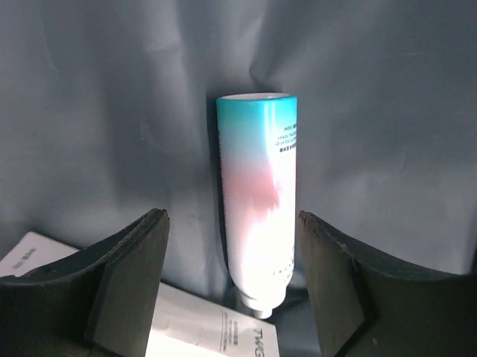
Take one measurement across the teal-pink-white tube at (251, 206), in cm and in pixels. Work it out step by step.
True size ≈ 4.3 cm
Endpoints: (223, 206), (295, 206)
Apparent size = 295 − 223 = 72 px
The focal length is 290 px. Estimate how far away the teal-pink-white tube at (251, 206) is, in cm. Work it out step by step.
Depth = focal length × true size ÷ apparent size = 290 × 4.3 ÷ 72 = 17.3 cm
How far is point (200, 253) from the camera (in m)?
0.188
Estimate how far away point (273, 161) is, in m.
0.153
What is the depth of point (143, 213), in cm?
17.4
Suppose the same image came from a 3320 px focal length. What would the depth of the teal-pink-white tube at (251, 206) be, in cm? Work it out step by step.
Depth = focal length × true size ÷ apparent size = 3320 × 4.3 ÷ 72 = 198.3 cm
